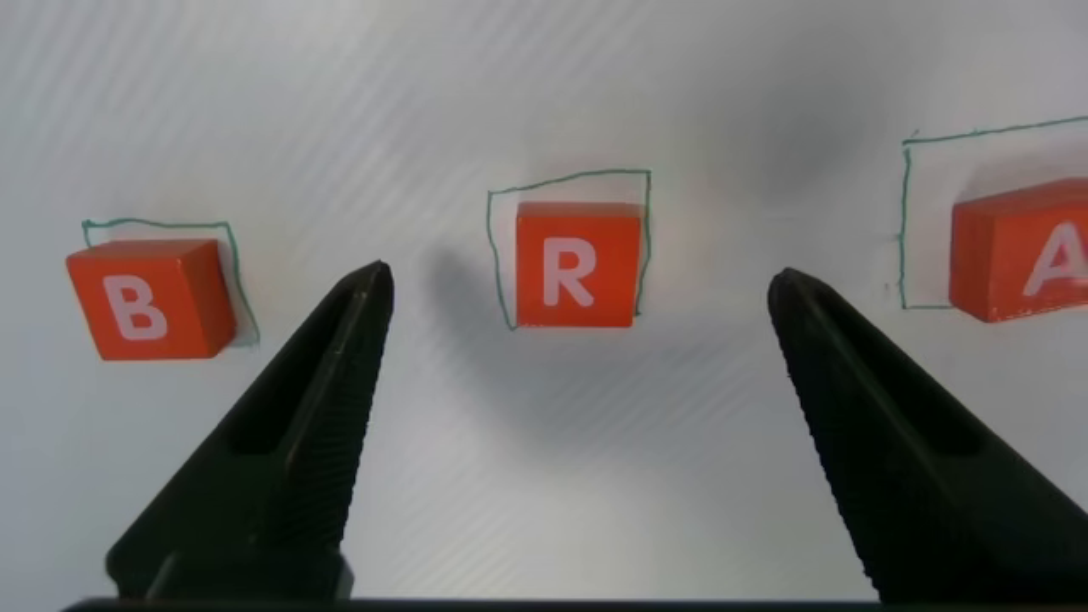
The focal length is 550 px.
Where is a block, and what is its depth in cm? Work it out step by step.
Pixel: (1029, 255)
Edge pixels: (1018, 191), (1018, 318)
Span in the image = 318 - 191 = 127 px
True span ≈ 3.2 cm
Depth = focal length * true span / span in the image = 550 * 3.2 / 127 = 13.9 cm
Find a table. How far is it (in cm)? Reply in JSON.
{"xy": [544, 493], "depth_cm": 17.7}
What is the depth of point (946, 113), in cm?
13.4
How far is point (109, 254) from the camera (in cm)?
13.6
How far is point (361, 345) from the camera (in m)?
0.11
